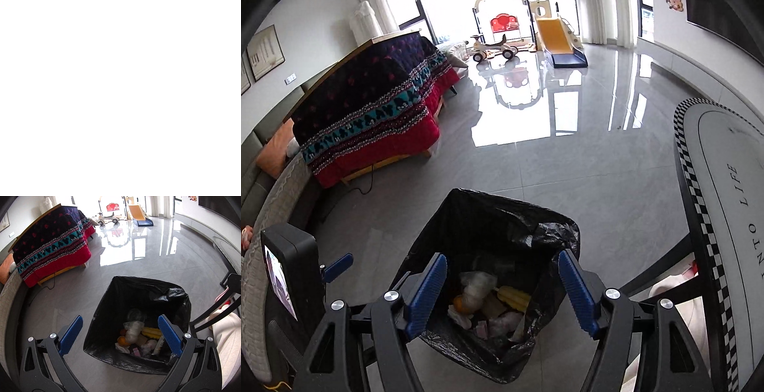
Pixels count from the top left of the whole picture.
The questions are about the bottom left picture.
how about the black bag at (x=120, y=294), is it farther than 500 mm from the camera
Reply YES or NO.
NO

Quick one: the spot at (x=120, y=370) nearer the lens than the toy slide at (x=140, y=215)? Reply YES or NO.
YES

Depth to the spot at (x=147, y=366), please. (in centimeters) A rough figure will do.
21 cm

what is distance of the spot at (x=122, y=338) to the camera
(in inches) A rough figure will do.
16 in

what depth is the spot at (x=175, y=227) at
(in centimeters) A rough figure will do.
153 cm

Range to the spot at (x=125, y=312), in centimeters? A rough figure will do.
46 cm

